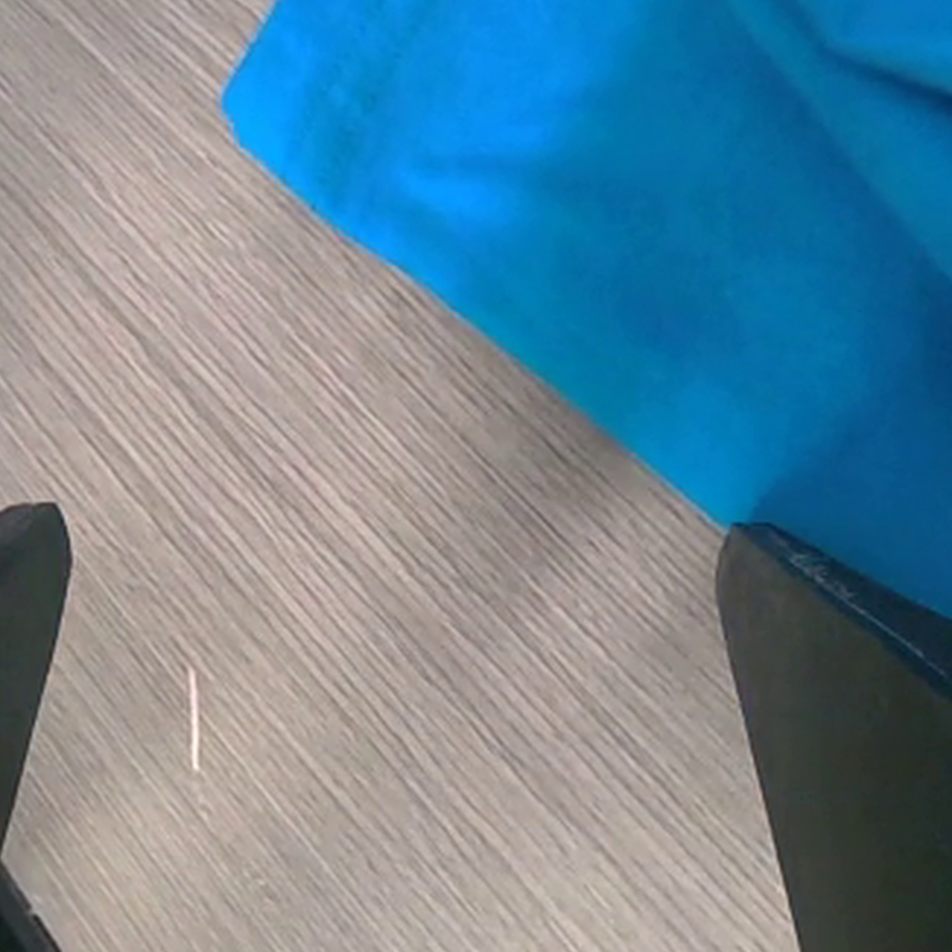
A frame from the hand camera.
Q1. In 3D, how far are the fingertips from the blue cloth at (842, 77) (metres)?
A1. About 0.080m.

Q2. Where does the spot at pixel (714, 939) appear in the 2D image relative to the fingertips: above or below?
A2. Below.

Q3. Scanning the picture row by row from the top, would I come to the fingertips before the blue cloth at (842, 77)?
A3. No.

